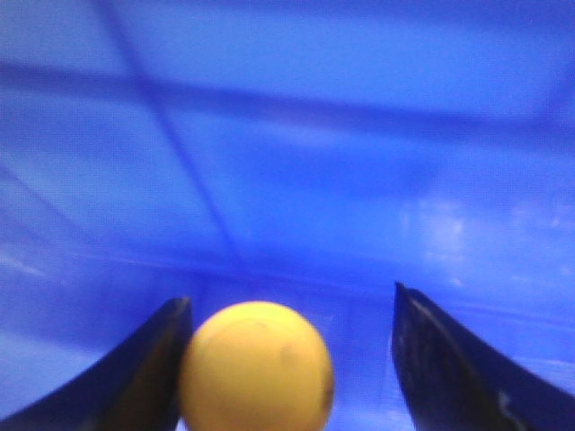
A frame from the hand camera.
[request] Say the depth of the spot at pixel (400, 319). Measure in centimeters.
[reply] 11.0 cm.
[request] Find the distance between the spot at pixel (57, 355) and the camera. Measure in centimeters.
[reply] 18.1 cm.
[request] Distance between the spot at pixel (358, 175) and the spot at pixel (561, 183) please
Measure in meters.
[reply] 0.041 m.
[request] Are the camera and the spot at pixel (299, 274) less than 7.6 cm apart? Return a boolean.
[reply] False
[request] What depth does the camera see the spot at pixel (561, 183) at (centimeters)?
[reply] 9.0 cm.
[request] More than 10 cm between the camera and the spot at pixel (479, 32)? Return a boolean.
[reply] False
